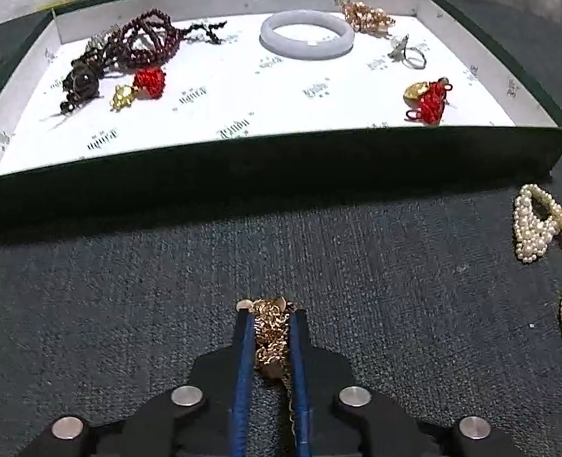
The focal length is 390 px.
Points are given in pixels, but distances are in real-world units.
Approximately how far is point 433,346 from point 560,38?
1.701 feet

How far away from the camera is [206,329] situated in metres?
0.132

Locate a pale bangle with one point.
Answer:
(307, 34)

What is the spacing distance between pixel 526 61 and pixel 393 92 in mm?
193

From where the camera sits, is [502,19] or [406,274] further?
[502,19]

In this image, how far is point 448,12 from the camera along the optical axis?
0.257m

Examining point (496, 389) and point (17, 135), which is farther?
point (17, 135)

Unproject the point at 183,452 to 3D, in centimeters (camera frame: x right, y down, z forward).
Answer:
(-1.9, 4.3, 6.4)

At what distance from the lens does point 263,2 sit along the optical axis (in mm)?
279

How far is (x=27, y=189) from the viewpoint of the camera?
5.24 inches

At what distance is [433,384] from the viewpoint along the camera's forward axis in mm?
121

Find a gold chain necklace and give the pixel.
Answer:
[273,349]

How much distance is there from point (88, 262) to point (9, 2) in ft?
1.617

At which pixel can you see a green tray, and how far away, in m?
[248, 180], 0.155 m

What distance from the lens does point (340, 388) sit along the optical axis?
8.4 centimetres

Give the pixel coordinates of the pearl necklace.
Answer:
(534, 239)

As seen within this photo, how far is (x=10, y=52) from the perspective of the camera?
0.287m

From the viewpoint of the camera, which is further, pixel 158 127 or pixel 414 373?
pixel 158 127

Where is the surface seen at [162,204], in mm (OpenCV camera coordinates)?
(-50, -10, 158)

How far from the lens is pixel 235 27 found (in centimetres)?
26.8

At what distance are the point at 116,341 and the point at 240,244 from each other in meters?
0.062
